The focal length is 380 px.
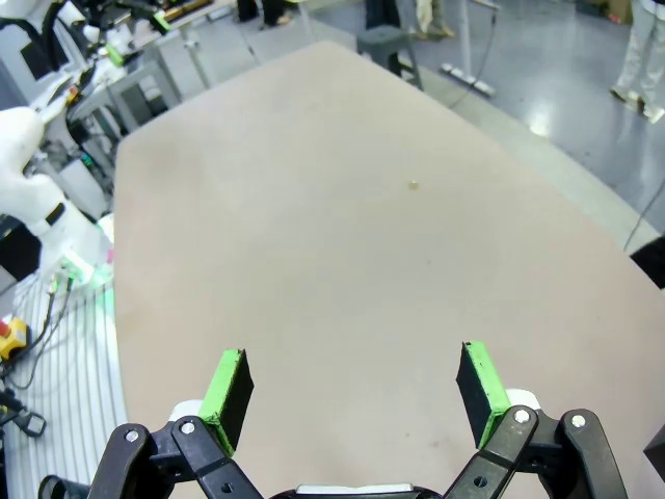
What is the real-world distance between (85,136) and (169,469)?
2.38 m

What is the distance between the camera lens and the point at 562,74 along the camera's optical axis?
6.796ft

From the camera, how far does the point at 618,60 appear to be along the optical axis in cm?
209.8

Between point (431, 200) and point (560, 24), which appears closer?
point (431, 200)

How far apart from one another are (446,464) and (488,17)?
3.83m

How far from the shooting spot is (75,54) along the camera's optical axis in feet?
6.52

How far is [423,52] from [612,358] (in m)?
2.85

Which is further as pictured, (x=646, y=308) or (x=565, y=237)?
(x=565, y=237)

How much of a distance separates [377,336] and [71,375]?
631mm

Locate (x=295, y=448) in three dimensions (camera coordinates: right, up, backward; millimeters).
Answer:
(-34, -176, -321)

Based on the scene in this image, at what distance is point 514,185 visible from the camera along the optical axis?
445 mm

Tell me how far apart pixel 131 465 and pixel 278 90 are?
2.570 ft

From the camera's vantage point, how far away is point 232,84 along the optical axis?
2.717 ft

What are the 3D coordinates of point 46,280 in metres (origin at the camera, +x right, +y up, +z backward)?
(-0.663, -0.049, -0.700)

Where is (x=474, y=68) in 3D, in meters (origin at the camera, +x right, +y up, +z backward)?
(0.992, 1.330, -2.281)

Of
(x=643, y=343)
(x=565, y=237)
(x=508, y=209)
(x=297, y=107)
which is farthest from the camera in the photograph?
(x=297, y=107)

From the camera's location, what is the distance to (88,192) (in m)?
2.09

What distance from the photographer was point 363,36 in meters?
1.93

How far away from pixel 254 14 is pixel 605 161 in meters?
4.49

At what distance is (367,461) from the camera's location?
0.30 meters

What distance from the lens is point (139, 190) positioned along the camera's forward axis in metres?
0.65

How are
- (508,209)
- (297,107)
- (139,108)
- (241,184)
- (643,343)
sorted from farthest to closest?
(139,108) > (297,107) > (241,184) > (508,209) > (643,343)

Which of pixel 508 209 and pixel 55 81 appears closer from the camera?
pixel 508 209
